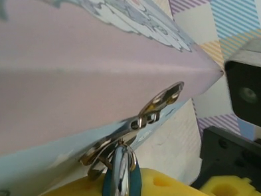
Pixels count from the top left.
Measured in 3D, the distance from the spot at (245,113) to the padlock seen at (121,184) is 10 cm.
Measured in 3D, the distance from the spot at (161,168) to the spot at (197,136) is 22 cm.
Measured in 3D, the distance from the spot at (256,67) to the spot at (240,15) is 52 cm.
Of the padlock seen at (121,184) and the spot at (240,15), the shallower in depth is the padlock seen at (121,184).
